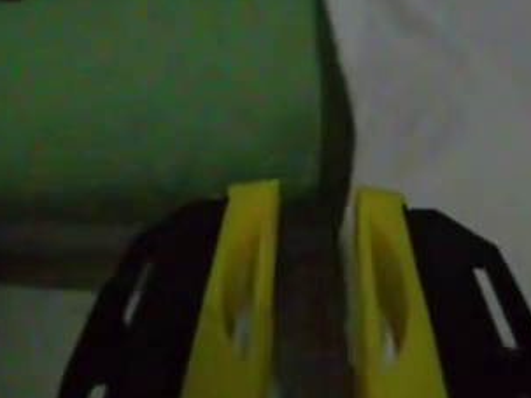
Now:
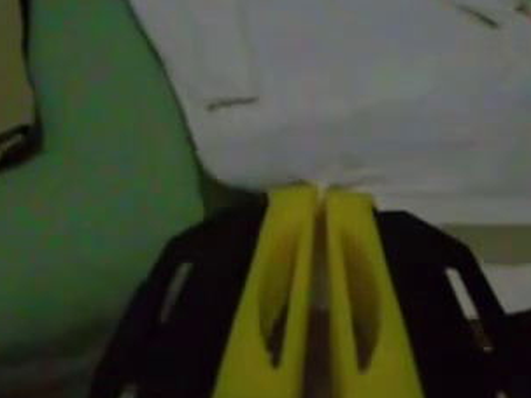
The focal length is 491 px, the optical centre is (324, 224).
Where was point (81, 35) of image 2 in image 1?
out of view
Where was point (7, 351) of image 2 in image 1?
[2, 197]
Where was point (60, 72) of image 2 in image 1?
out of view
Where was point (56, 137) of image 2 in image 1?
out of view
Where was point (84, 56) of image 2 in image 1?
out of view
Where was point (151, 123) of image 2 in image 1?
out of view
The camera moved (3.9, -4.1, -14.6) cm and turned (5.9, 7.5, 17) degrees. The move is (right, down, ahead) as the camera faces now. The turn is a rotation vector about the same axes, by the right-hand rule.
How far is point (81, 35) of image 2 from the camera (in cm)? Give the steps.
Match in image 1: out of view, so can't triangulate
Depth ≈ 58.1 cm
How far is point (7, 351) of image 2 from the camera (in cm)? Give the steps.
Match in image 1: (2, 197)
Lens distortion: too large to triangulate
Depth ≈ 49.2 cm
